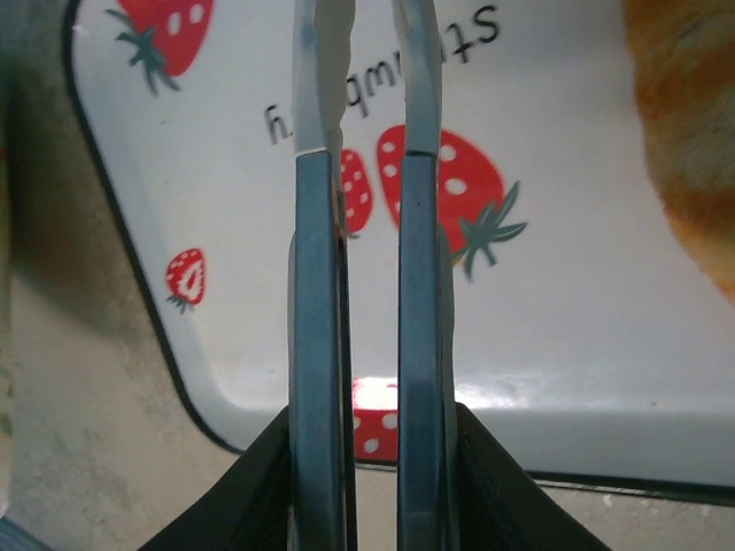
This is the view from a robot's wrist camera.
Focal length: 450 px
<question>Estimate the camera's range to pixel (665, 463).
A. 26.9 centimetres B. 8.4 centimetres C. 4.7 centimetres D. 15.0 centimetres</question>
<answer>D. 15.0 centimetres</answer>
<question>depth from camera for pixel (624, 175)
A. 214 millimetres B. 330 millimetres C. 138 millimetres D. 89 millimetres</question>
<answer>C. 138 millimetres</answer>
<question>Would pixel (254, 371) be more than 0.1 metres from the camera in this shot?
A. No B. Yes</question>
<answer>B. Yes</answer>
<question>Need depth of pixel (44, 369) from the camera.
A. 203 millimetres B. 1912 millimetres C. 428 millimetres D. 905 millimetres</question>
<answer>C. 428 millimetres</answer>
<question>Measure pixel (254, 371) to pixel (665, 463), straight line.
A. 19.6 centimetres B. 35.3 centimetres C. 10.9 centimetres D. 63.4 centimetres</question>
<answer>A. 19.6 centimetres</answer>
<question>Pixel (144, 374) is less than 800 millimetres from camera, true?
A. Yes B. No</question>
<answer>A. Yes</answer>
